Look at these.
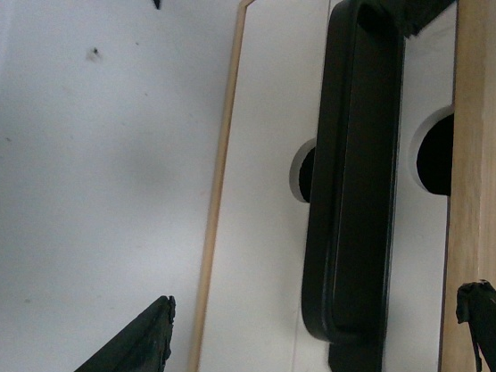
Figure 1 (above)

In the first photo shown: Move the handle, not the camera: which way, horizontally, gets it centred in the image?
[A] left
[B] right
[A]
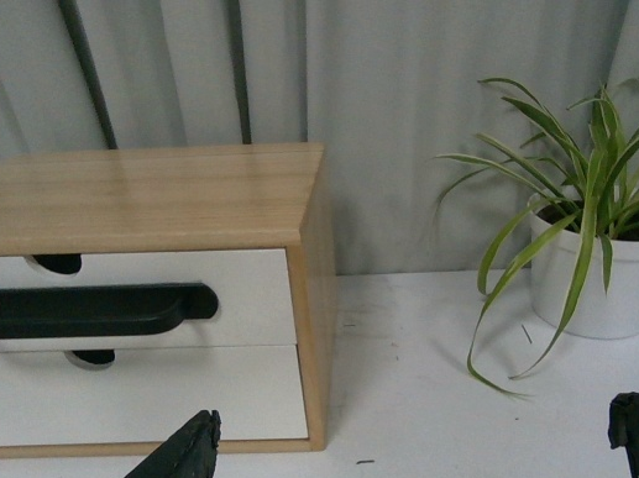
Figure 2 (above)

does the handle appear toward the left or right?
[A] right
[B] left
[B]
